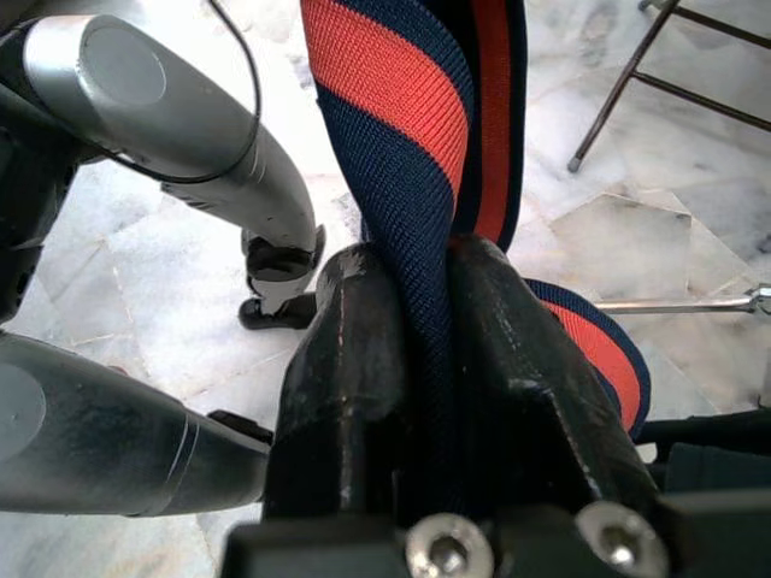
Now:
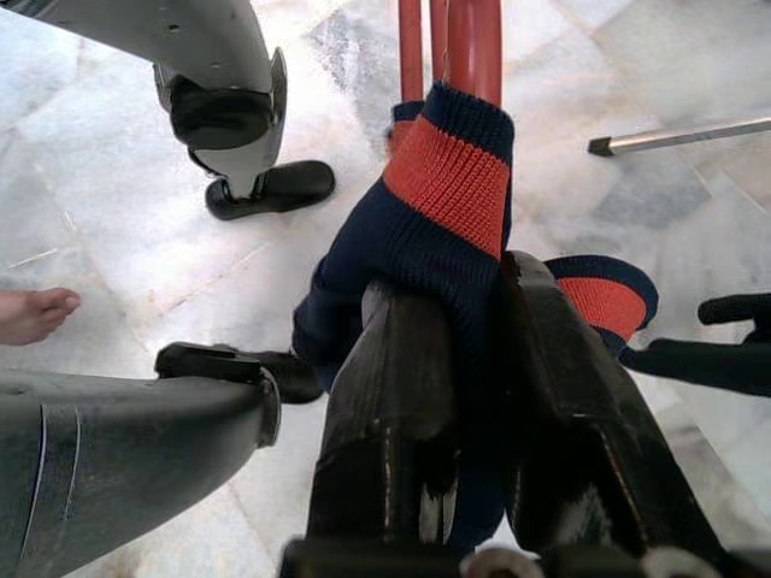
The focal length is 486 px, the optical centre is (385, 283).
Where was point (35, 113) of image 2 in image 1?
[122, 231]
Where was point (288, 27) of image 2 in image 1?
[326, 192]
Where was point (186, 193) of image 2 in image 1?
[224, 304]
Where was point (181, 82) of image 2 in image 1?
[259, 241]
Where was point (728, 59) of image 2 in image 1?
[651, 255]
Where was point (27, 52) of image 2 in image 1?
[128, 188]
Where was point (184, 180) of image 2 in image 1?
[225, 294]
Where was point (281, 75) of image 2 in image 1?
[320, 241]
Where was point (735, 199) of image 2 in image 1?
[658, 361]
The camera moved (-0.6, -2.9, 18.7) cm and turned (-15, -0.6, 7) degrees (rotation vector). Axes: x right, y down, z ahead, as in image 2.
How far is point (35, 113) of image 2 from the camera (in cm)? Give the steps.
In image 1: (122, 231)
Lens distortion: small
Without the rotation = (122, 231) rotated by (15, 0.6, -7) degrees = (101, 132)
Parallax in x = 101 − 35 = 66 px
Pixels from centre = 101 − 385 = -284 px
Depth = (focal length × move right − pixels from centre × move ahead) / parallax = (486 × (-0.6) − (-284) × 18.7) / 66 = (-291.6 − (-5310.8)) / 66 = 5019.2 / 66 = 76.0 cm
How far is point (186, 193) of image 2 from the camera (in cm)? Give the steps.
In image 1: (224, 304)
Lens distortion: small
Without the rotation = (224, 304) rotated by (15, 0.6, -7) degrees = (223, 195)
Parallax in x = 223 − 186 = 37 px
Pixels from centre = 223 − 385 = -162 px
Depth = (focal length × move right − pixels from centre × move ahead) / parallax = (486 × (-0.6) − (-162) × 18.7) / 37 = (-291.6 − (-3029.4)) / 37 = 2737.8 / 37 = 74.0 cm
